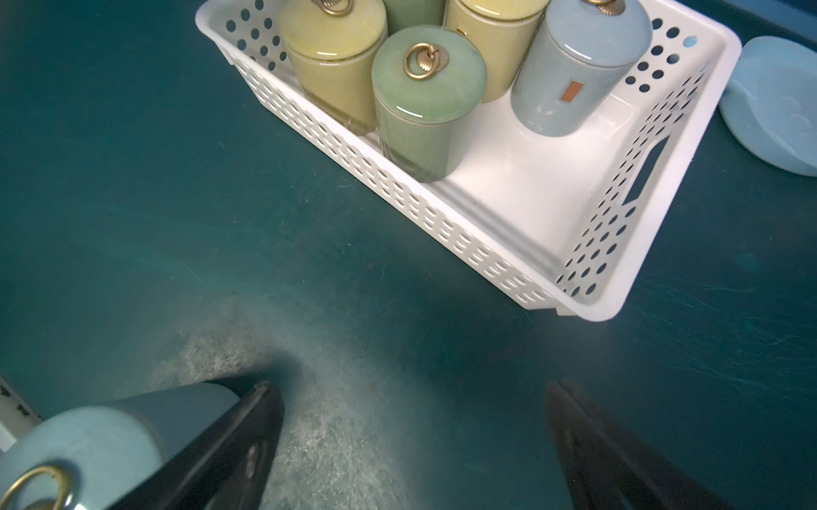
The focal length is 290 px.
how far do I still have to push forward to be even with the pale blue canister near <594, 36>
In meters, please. The pale blue canister near <594, 36>: 0.190 meters.
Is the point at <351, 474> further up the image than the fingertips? No.
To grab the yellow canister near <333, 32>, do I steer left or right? left
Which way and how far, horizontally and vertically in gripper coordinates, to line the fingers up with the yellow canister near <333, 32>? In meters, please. You'd move 0.055 meters left and 0.122 meters up.
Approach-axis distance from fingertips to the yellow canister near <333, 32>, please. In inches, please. Close to 7.1 inches.
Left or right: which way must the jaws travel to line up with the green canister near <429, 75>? My answer: right.
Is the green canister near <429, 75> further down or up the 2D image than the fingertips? The green canister near <429, 75> is further up in the 2D image.
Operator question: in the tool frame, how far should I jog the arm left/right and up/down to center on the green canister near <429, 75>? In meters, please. You'd move 0.012 meters right and 0.096 meters up.
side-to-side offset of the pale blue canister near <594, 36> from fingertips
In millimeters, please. Close to 135 millimeters right.
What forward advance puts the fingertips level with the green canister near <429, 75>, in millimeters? 153 millimeters forward.
